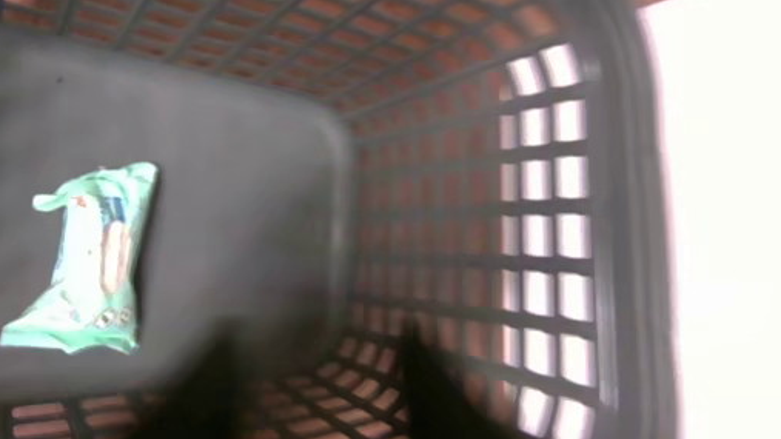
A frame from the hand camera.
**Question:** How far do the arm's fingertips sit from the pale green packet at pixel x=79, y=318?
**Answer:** roughly 25.6 cm

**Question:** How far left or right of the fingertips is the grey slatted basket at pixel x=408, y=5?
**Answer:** 5.3 cm right

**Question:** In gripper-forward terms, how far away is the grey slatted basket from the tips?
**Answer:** roughly 23.3 cm

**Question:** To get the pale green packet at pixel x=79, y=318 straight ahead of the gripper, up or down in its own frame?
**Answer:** down

